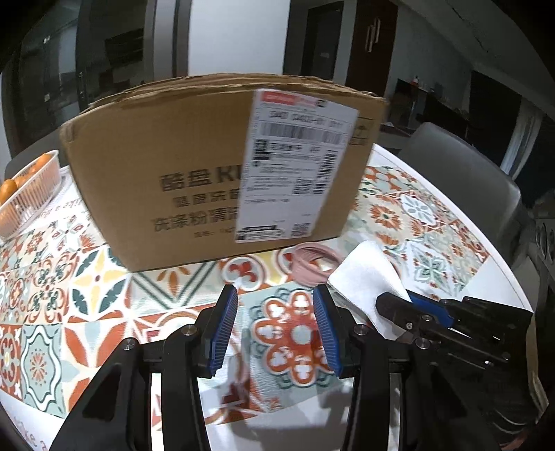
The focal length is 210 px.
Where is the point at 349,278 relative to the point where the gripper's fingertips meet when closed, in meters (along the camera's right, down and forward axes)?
(0.058, -0.002, 0.025)

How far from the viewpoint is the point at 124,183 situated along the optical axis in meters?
0.109

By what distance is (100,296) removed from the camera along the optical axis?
0.480 feet

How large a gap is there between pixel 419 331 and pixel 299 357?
8.5 cm

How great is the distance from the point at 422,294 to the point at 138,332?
270 millimetres

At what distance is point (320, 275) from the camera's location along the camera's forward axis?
0.190 meters

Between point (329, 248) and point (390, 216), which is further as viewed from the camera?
point (390, 216)

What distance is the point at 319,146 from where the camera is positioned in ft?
0.447

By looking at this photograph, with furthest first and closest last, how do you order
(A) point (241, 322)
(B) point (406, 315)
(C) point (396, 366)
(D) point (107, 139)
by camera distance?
1. (A) point (241, 322)
2. (B) point (406, 315)
3. (D) point (107, 139)
4. (C) point (396, 366)

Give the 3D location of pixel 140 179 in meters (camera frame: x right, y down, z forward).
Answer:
(-0.084, -0.035, 0.112)

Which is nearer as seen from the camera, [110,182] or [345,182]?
[110,182]

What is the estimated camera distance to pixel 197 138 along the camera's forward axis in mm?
108

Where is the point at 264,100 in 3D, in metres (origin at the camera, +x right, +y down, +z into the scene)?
(-0.006, -0.076, 0.103)

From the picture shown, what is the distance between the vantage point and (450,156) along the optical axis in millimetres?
366

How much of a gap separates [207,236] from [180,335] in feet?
0.335

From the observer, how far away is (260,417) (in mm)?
102

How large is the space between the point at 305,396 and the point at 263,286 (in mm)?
98

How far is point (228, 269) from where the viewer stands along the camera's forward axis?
0.614 feet

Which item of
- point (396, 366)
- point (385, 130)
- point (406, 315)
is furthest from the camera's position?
point (385, 130)

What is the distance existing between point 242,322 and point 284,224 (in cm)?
8.8

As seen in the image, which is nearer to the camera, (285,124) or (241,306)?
(285,124)

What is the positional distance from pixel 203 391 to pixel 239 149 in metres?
0.161

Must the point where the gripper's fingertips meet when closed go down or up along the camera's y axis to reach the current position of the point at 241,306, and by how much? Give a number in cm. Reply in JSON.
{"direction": "down", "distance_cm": 2.1}

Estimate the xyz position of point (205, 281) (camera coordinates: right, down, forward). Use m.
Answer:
(-0.061, 0.039, 0.176)

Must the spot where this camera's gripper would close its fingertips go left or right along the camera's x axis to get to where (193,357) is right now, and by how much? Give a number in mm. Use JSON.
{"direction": "left", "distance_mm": 30}

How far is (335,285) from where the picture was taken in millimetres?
159

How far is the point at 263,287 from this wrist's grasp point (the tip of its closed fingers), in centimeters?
4.8
